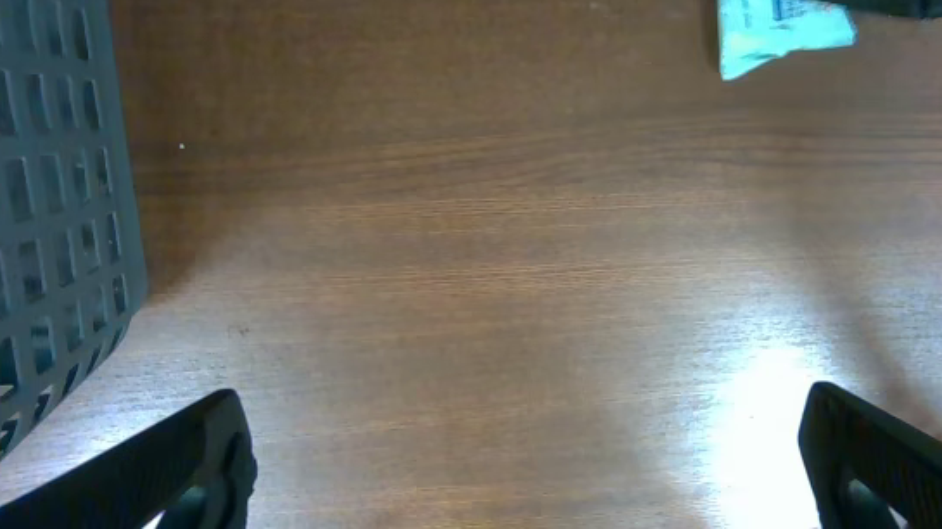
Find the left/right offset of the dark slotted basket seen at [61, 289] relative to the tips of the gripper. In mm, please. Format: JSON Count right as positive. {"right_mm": -234}
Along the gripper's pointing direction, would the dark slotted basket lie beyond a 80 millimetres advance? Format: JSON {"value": true}
